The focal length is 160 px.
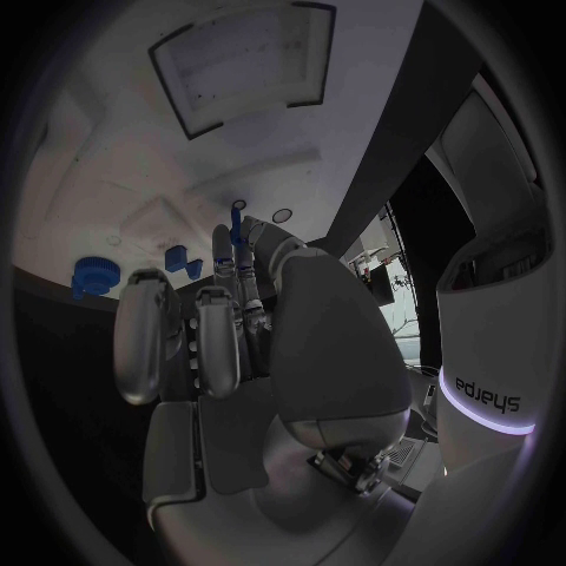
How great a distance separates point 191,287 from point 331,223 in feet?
0.889

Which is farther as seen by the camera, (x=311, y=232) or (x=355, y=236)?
(x=355, y=236)

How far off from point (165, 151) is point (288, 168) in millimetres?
86

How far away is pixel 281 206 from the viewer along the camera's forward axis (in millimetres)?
151

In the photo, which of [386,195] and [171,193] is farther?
[386,195]

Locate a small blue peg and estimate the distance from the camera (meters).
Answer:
[238, 212], 0.129 meters

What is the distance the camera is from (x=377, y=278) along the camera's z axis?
1.595 metres

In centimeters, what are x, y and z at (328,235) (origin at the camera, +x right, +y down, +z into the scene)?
(9.0, -6.9, 27.6)

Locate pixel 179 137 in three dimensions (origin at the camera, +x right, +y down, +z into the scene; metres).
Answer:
(-0.057, -0.068, 0.066)

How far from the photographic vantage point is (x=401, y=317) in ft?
10.106

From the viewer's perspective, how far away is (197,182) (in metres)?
0.099

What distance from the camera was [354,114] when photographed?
82mm

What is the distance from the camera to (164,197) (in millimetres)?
95

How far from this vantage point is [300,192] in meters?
0.140

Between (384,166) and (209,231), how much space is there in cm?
20.5

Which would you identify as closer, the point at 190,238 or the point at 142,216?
the point at 142,216

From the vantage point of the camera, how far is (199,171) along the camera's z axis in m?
0.093

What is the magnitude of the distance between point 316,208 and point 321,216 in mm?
25
